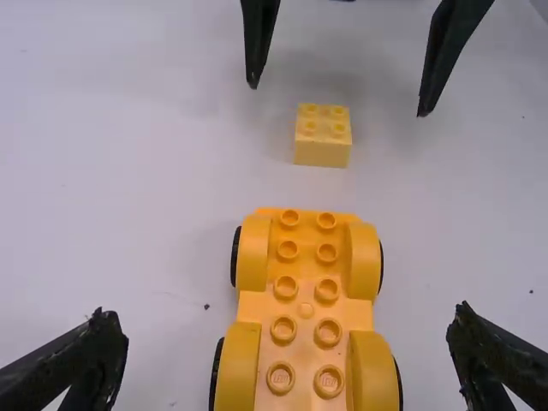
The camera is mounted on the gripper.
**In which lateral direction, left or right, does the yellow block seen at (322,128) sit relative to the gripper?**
right

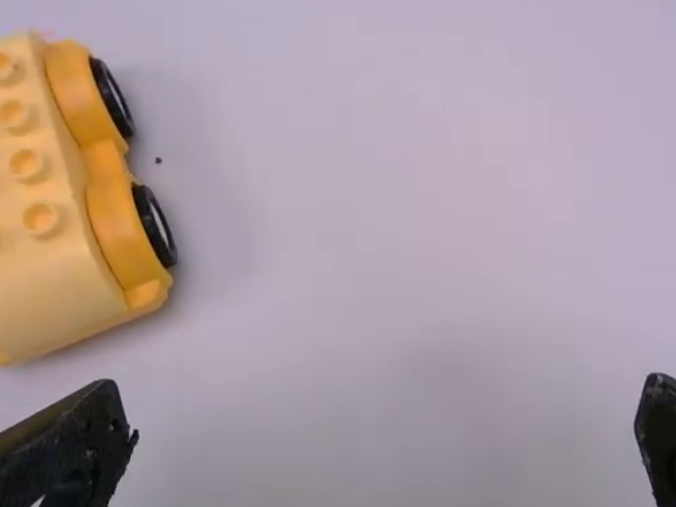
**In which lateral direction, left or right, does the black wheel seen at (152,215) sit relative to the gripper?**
left

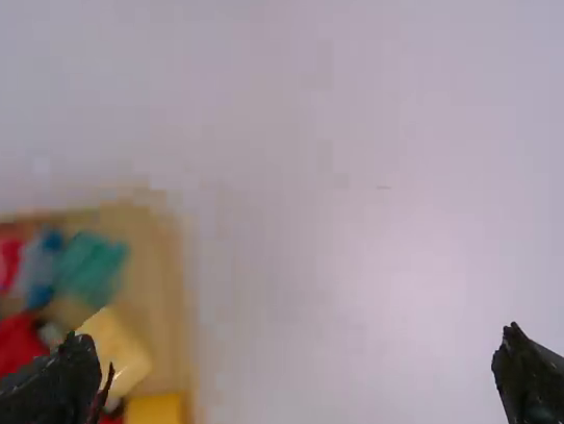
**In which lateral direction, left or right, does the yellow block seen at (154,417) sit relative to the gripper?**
left

